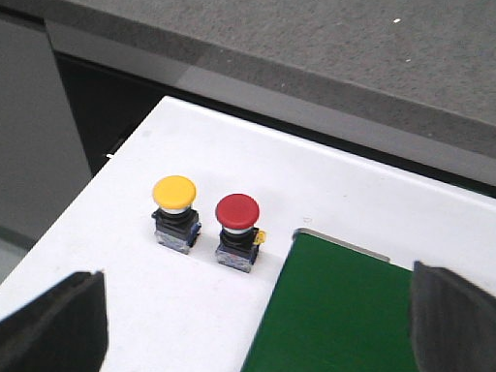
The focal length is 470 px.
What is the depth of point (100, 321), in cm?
10.2
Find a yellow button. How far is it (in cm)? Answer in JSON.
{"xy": [173, 191], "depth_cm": 41.6}
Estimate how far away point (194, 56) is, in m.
0.56
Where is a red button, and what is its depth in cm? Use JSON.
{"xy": [235, 210], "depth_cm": 40.5}
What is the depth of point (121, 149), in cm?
54.9
